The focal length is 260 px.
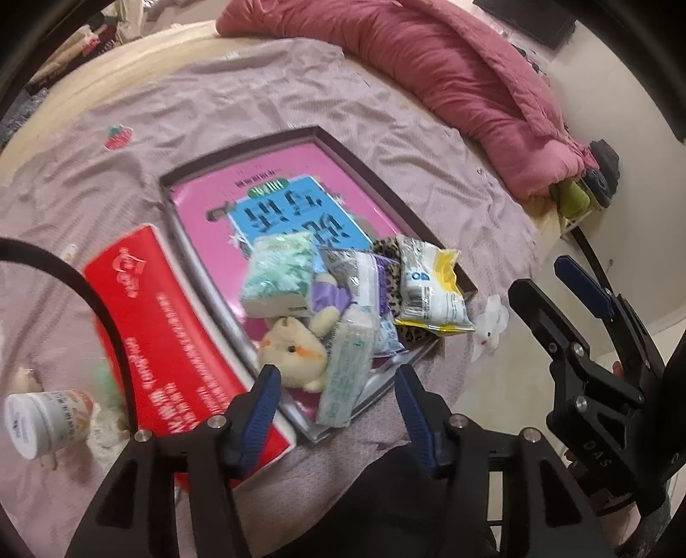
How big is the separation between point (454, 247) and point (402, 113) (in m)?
0.328

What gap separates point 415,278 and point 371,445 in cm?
15.4

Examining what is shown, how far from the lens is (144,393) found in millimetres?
109

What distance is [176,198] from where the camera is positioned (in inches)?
9.35

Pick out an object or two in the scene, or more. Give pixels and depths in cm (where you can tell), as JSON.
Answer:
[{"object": "white jar", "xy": [43, 423]}, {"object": "dark-rimmed tray", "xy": [369, 171], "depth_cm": 29.6}, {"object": "cream plush toy", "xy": [296, 351], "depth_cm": 18.2}, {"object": "long pale green tissue pack", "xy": [345, 371], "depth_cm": 15.5}]

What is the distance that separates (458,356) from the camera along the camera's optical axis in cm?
26.9

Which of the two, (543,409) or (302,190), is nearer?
(302,190)

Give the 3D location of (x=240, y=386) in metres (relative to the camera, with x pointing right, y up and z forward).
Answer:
(-0.054, -0.048, 0.131)

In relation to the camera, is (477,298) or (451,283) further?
(477,298)

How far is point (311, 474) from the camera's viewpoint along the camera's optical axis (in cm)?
18.9

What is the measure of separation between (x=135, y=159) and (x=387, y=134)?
1.283ft

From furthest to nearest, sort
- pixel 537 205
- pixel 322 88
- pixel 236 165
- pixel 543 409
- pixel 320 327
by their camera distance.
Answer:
pixel 543 409 > pixel 537 205 > pixel 322 88 > pixel 236 165 > pixel 320 327

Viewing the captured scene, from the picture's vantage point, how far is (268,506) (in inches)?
6.65

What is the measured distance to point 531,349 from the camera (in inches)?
36.17

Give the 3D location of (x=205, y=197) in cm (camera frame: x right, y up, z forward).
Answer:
(-15.1, 11.5, 25.2)

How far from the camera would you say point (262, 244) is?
0.707 feet

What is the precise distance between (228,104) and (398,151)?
0.302 metres

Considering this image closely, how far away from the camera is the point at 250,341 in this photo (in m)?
0.214
